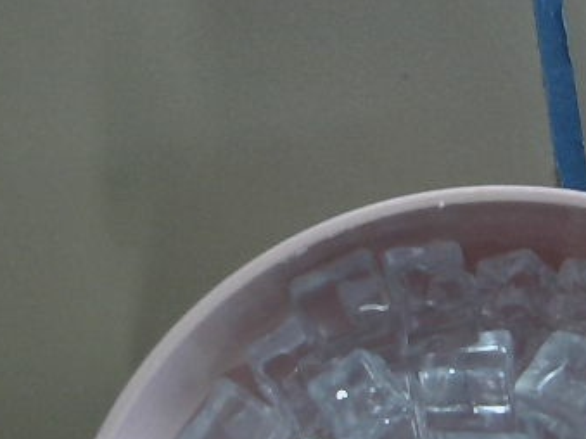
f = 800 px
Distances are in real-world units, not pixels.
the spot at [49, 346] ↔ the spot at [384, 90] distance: 147 millimetres
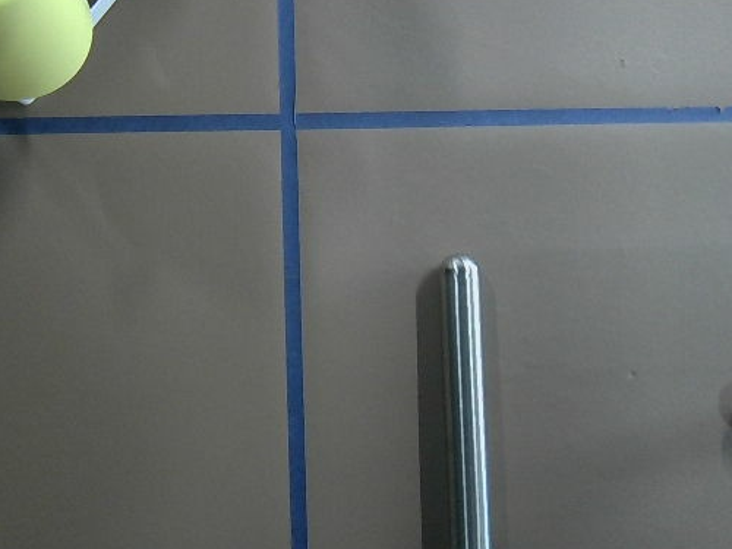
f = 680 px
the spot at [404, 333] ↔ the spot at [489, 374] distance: 57 millimetres
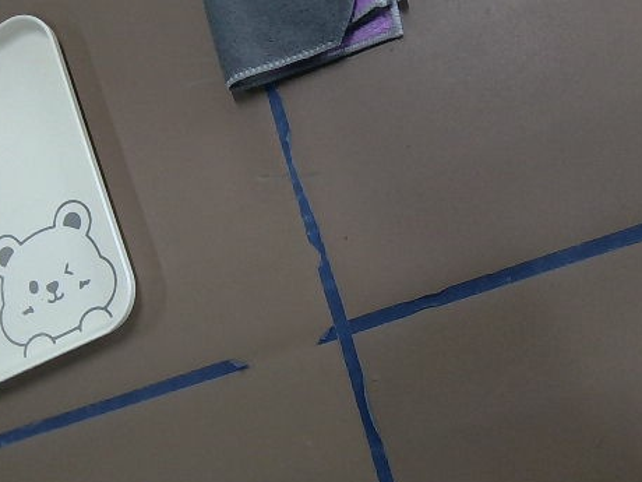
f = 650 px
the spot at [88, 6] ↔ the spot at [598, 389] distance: 465 millimetres
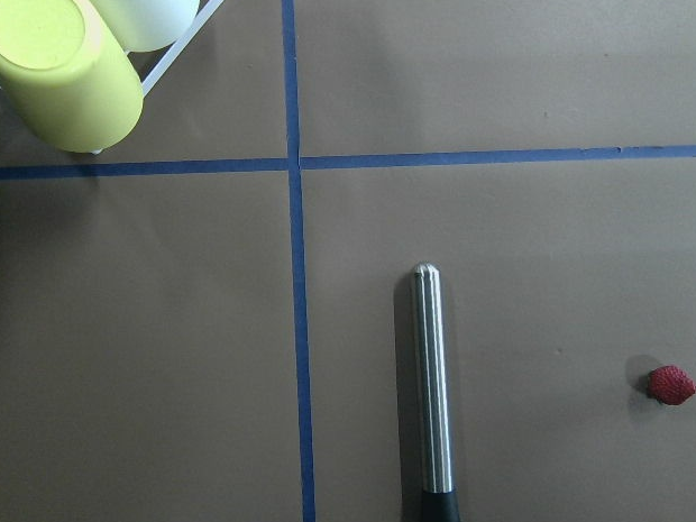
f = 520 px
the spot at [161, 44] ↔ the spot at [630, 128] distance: 363 millimetres
